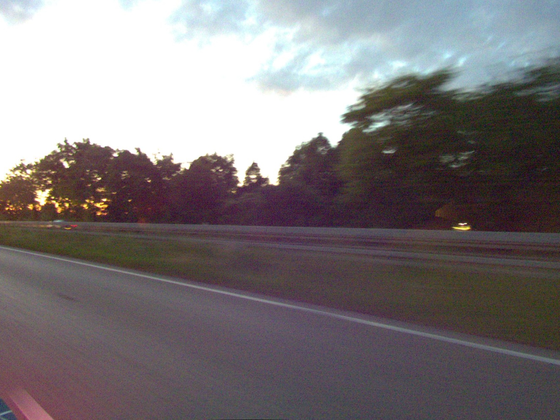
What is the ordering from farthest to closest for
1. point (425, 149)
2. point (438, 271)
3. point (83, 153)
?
point (83, 153), point (425, 149), point (438, 271)

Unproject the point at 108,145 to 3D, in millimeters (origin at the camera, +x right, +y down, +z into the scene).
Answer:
(-21939, -8016, 43050)

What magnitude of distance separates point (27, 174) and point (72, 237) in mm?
41426

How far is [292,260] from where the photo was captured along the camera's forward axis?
7914 millimetres

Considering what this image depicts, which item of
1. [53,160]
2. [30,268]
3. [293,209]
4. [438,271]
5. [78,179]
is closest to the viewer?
[438,271]

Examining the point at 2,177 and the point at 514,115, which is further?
the point at 2,177

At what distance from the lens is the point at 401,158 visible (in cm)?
2053

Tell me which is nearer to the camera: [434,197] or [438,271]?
[438,271]

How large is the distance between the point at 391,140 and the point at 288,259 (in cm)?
1201

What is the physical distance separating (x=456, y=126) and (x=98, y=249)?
1667cm

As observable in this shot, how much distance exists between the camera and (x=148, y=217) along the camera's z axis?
37.4 meters

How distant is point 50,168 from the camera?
44.1 metres

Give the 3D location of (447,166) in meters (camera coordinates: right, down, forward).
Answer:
(9.64, -2.43, 20.99)

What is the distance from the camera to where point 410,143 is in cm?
1822

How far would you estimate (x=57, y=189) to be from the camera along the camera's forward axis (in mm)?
42652

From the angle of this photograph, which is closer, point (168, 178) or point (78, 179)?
point (168, 178)

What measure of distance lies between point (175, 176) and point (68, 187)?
17.3 meters

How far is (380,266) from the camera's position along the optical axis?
7.24 metres

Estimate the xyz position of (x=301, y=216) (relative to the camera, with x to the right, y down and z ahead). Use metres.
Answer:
(1.73, 0.54, 29.03)

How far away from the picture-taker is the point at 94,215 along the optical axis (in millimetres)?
44200

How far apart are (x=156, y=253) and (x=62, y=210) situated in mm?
50019

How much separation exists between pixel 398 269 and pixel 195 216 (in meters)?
26.5

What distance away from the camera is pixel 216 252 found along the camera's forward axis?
400 inches
